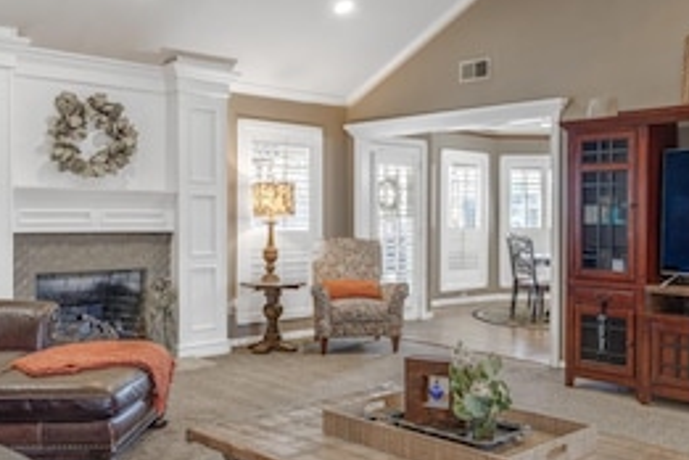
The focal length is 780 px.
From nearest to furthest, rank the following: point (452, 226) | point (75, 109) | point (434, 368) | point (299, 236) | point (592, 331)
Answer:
point (434, 368) < point (592, 331) < point (75, 109) < point (299, 236) < point (452, 226)

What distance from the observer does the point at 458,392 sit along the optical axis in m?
2.14

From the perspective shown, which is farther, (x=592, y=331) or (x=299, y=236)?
(x=299, y=236)

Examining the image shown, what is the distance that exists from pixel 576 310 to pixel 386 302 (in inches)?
76.9

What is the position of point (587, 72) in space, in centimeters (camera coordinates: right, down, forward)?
(185, -118, 575)

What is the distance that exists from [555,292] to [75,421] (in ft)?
12.1

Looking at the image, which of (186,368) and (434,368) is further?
(186,368)

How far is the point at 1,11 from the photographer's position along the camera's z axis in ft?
18.1

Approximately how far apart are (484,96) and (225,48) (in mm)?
2202

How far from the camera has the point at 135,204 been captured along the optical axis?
255 inches

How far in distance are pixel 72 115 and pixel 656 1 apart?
14.3 feet

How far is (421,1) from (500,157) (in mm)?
3904

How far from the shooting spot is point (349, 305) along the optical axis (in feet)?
21.9

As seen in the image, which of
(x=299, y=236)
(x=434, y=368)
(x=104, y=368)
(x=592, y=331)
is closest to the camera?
(x=434, y=368)

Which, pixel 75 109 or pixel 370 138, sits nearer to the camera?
pixel 75 109

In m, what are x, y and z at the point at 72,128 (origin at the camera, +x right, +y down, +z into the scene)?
(-2.03, -0.76, 6.08)

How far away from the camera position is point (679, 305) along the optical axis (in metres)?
4.83

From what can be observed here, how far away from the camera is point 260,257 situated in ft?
23.8

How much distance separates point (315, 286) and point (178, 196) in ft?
4.52

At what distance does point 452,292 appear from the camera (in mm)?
9714

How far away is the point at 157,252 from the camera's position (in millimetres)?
6633

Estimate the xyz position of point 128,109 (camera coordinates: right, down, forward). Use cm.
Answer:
(-171, -96, 644)

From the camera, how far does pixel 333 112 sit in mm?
7859
